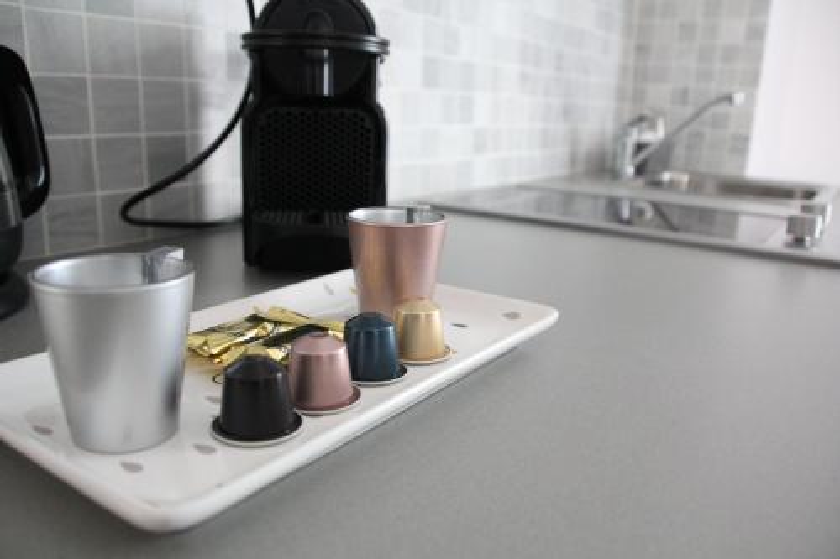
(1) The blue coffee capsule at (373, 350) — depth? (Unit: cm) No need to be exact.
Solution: about 55 cm
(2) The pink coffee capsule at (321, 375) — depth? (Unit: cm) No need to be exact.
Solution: about 52 cm
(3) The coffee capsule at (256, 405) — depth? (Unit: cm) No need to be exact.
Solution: about 49 cm
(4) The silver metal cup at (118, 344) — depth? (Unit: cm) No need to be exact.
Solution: about 45 cm
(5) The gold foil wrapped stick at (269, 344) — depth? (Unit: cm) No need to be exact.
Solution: about 58 cm
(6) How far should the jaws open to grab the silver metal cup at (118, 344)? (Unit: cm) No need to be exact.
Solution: about 6 cm
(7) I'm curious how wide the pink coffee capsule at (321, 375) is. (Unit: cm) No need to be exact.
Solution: about 4 cm
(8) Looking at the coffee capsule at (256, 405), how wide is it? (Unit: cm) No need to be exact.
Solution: about 4 cm
